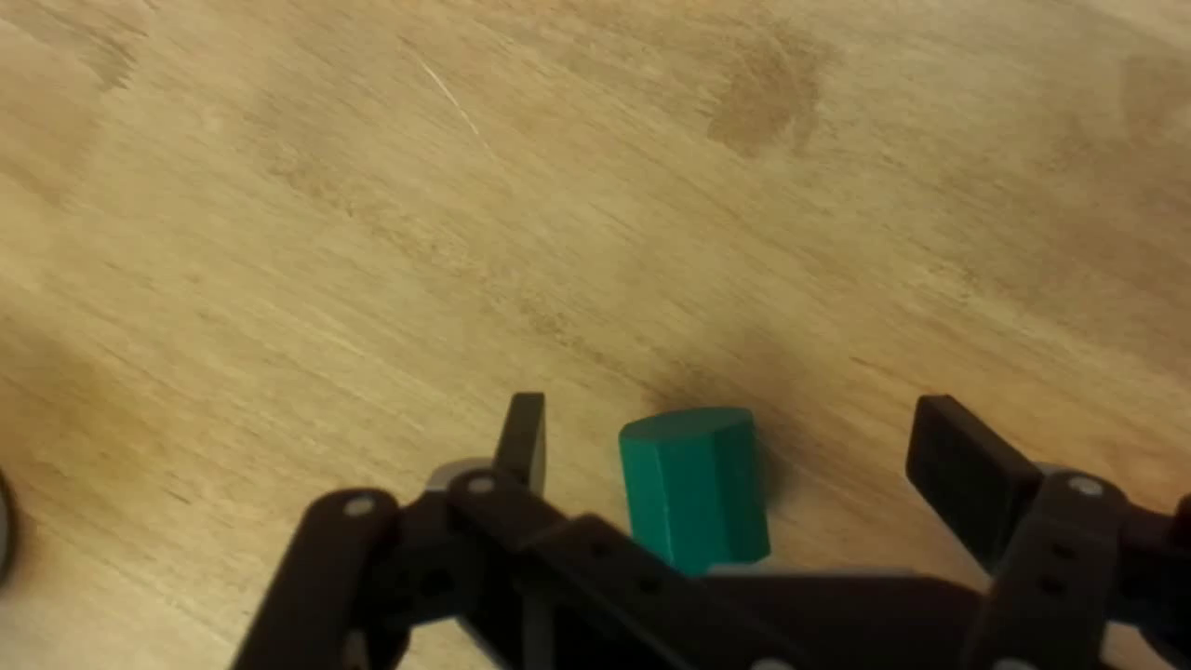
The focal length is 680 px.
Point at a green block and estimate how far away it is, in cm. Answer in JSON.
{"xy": [689, 449], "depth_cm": 17.5}
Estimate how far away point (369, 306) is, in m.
0.226
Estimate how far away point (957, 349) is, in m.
0.198
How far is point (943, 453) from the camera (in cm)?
14.4
